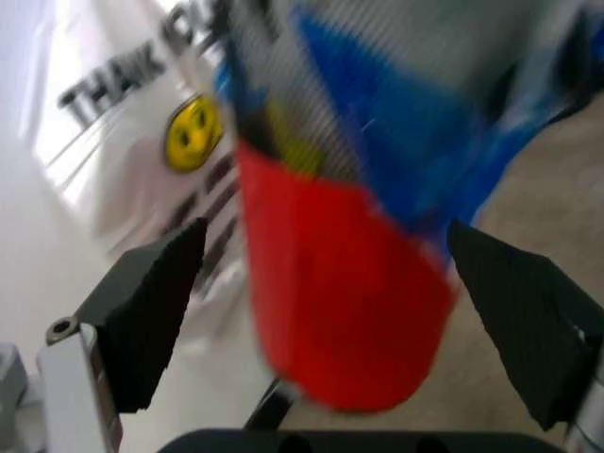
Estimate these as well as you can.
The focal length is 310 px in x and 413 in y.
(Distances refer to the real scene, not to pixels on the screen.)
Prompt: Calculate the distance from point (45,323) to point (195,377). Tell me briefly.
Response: Roughly 18.1 centimetres.

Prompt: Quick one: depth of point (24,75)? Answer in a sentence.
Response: I'd say 31.3 centimetres.

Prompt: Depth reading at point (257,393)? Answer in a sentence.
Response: The depth is 49.1 centimetres.

